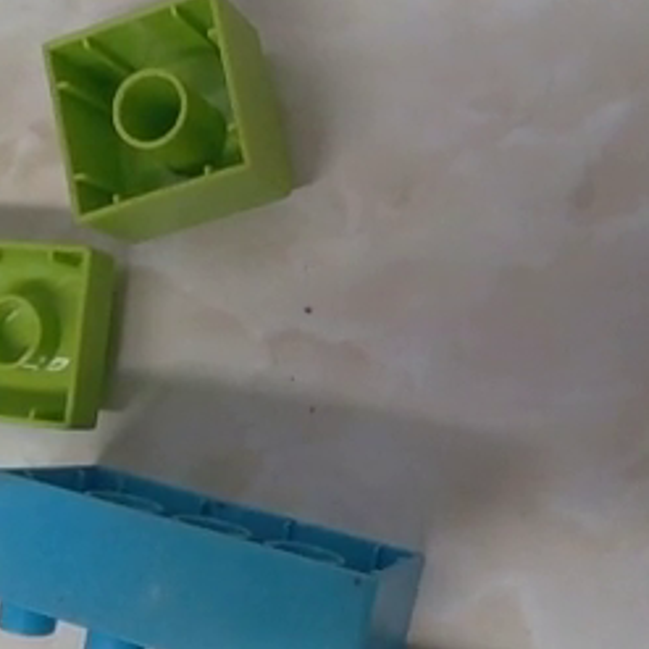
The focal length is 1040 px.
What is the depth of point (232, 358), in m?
0.18
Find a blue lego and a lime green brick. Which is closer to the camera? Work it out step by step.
Blue lego: pixel (266, 597), depth ≈ 14.6 cm
Lime green brick: pixel (166, 116), depth ≈ 17.5 cm
Compare the depths: 14.6 < 17.5
Closer to the camera: blue lego
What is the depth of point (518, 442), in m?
0.17
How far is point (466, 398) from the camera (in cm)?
17.3
